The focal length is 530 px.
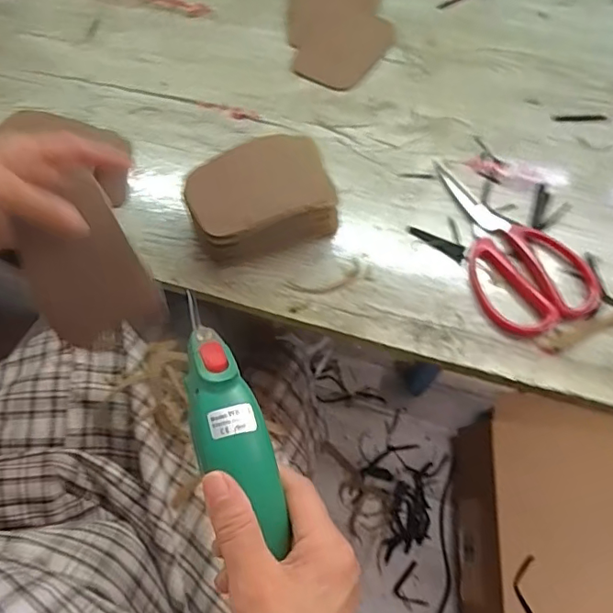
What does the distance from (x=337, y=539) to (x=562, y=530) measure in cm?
69.4

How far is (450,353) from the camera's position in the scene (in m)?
0.444

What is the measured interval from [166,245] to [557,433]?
27.29 inches

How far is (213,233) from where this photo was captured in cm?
43.1

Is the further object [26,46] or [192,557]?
[26,46]

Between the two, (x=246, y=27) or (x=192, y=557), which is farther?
(x=246, y=27)

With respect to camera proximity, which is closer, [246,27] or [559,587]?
[246,27]

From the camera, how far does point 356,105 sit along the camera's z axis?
0.577 metres

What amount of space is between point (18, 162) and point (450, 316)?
0.353 metres

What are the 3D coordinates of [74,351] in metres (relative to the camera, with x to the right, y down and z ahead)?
(-0.214, 0.042, 0.468)

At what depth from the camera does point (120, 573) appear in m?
0.337

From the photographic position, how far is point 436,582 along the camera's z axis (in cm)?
85.7

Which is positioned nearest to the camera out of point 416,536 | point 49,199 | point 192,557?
point 49,199

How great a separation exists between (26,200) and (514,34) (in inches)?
23.15

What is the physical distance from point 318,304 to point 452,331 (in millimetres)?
114

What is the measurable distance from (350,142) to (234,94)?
0.143 metres

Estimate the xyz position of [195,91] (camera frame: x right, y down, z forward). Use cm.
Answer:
(-12.4, -24.1, 57.5)

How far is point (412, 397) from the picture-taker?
1.016 meters

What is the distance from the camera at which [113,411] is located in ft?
1.514

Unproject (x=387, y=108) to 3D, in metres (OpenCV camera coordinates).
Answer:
(0.086, -0.213, 0.573)

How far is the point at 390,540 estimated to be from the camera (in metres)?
0.878

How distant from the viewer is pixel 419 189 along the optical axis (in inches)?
20.69

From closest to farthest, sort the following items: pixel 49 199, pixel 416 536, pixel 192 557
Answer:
pixel 49 199
pixel 192 557
pixel 416 536
